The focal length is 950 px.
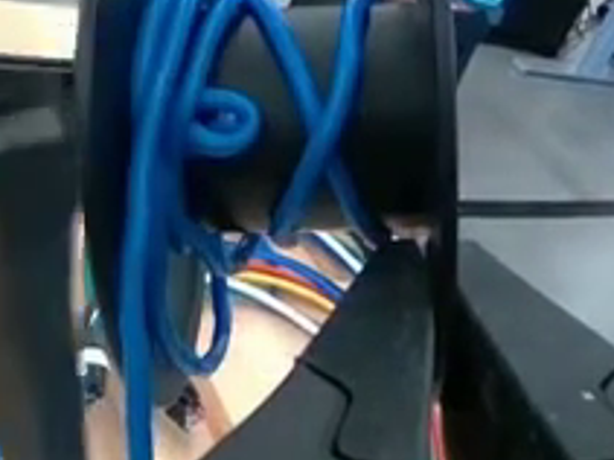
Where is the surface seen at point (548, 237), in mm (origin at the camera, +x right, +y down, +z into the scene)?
(603, 14, 2322)

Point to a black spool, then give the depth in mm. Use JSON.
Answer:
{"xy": [400, 45], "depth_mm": 115}

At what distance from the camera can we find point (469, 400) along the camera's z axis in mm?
83

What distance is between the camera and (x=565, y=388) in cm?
6.9

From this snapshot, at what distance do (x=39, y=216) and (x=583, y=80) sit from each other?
330.5 cm

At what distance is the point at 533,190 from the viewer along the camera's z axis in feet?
8.17

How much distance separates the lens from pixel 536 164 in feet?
8.61

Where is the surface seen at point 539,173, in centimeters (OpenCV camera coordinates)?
(65.0, -16.2, 258.1)

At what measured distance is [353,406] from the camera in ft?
0.22

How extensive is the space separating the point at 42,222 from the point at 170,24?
0.08 meters

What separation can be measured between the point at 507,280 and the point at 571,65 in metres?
3.43

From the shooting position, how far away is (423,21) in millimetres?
111

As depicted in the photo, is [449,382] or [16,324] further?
[16,324]

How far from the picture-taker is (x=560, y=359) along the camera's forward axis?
0.242 ft

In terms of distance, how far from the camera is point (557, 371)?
2.82 inches

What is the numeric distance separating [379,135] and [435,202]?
0.01 metres

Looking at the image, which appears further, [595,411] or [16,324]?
[16,324]

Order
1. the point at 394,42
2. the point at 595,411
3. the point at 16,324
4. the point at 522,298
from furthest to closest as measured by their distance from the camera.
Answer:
1. the point at 16,324
2. the point at 394,42
3. the point at 522,298
4. the point at 595,411
